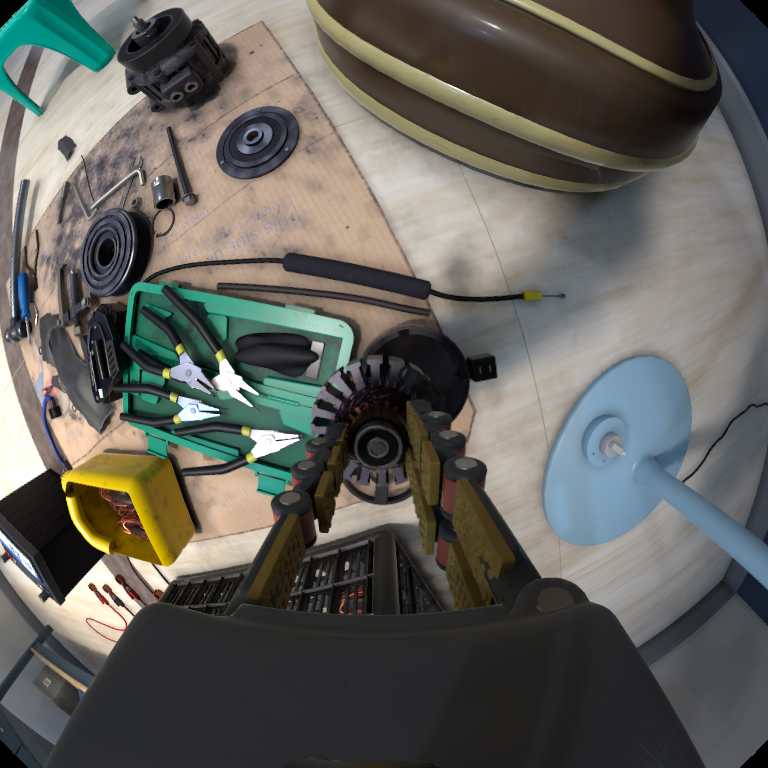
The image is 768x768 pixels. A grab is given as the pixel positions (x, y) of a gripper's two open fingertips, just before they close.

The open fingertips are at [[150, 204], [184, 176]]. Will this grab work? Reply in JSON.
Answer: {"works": true}

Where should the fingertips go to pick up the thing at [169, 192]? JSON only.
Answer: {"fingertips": [[148, 202], [191, 184]]}

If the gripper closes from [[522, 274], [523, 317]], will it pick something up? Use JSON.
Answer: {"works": true}

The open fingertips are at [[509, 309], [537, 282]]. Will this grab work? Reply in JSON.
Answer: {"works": false, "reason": "slips"}

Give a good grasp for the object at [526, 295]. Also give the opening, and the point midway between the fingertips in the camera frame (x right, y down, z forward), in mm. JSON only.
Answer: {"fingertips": [[524, 281], [524, 310]], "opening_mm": 33, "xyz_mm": [159, -100, 324]}

